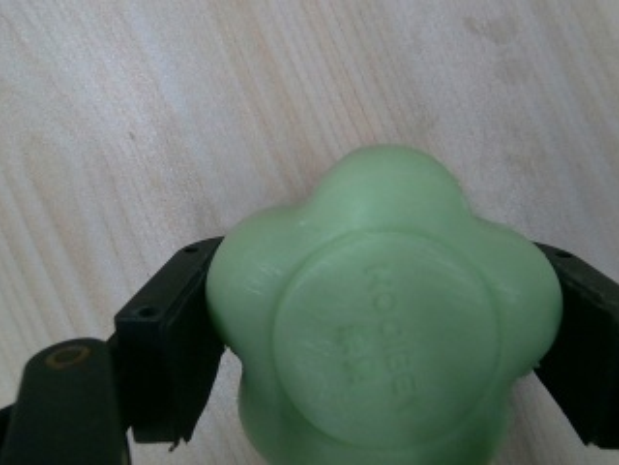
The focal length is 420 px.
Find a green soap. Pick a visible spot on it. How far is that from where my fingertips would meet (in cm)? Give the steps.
Where the fingertips would meet: pixel (361, 264), depth ≈ 11.2 cm
Green soap: pixel (383, 297), depth ≈ 6.1 cm
Forward = object depth − fingertip depth = 6.1 − 11.2 = -5.1 cm
Right of the fingertips ≈ -0.1 cm
Down from the fingertips ≈ 0.1 cm
Total distance = √(forward² + right² + down²) = √((-5.1)² + (-0.1)² + 0.1²) = 5.1 cm
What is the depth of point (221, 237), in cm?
10.4
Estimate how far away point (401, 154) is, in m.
0.068
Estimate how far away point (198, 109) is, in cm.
10.2
